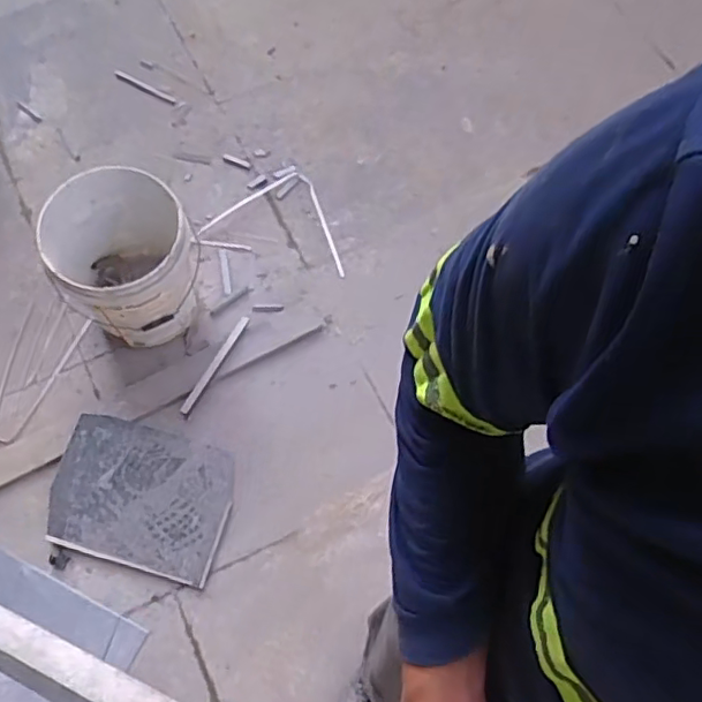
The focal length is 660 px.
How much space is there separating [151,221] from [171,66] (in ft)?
2.544

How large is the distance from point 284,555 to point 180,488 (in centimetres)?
28.8

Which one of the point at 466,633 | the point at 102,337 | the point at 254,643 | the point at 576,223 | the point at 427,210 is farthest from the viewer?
the point at 427,210

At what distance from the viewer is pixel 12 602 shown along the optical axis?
1.036 m

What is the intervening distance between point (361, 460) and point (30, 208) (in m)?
1.178

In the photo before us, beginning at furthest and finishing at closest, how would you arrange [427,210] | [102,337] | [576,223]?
[427,210] → [102,337] → [576,223]

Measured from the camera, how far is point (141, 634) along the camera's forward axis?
103.4cm

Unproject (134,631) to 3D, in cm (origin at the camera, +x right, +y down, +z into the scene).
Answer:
(-36.3, 46.8, 103.5)

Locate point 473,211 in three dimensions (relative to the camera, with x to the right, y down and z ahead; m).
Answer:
(0.334, -0.379, 1.917)

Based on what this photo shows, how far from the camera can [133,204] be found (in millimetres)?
1560

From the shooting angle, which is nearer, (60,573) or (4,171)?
(60,573)

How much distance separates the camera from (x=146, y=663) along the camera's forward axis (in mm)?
1313

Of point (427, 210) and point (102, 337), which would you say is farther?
point (427, 210)

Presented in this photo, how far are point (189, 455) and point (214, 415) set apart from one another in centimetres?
11.5

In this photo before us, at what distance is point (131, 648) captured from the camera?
1023 millimetres

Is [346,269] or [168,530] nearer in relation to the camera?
[168,530]

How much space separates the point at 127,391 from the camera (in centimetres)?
159.8

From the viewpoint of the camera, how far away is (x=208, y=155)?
1.940 meters

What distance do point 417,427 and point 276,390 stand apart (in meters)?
1.222

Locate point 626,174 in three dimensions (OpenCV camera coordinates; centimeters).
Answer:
(7.2, -4.5, 18.5)

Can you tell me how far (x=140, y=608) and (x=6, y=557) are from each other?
394 mm

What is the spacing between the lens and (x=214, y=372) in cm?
160.8

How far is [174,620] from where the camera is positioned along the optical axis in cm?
137.5
